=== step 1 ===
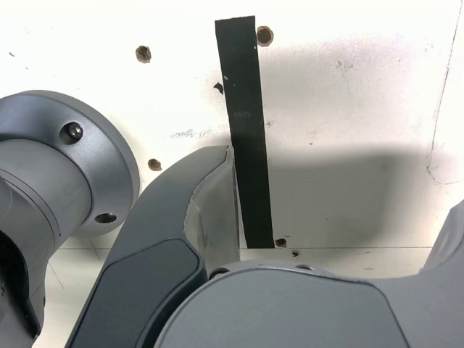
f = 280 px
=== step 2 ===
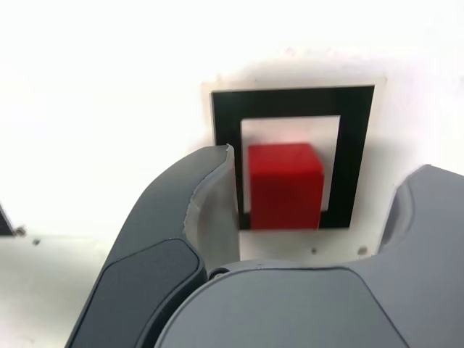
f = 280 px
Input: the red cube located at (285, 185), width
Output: 4.1 centimetres
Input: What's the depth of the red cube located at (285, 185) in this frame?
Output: 15.7 centimetres
